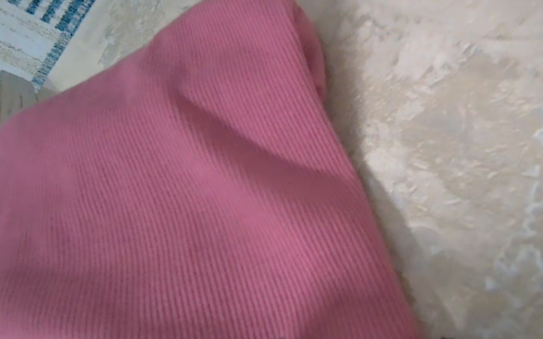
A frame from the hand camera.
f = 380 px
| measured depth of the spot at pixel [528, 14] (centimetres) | 10.2 |
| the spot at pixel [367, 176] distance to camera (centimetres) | 12.8 |
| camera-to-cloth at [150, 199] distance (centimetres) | 13.9 |
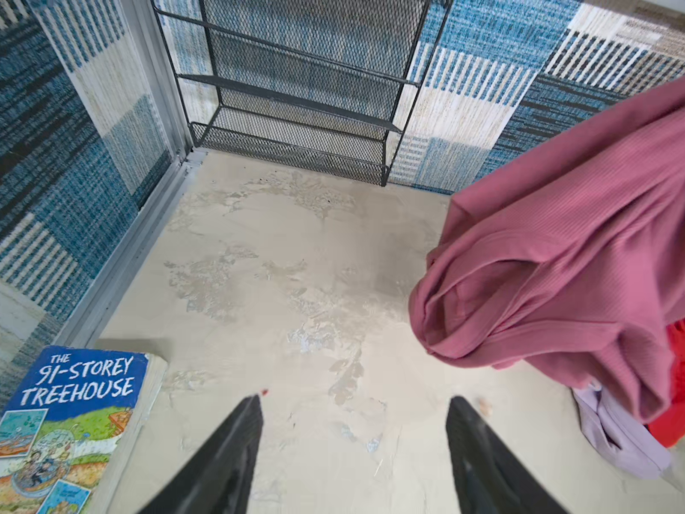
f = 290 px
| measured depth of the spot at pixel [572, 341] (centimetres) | 18.0 |
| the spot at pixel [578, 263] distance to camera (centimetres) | 17.4 |
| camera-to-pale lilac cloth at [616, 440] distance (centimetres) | 38.3 |
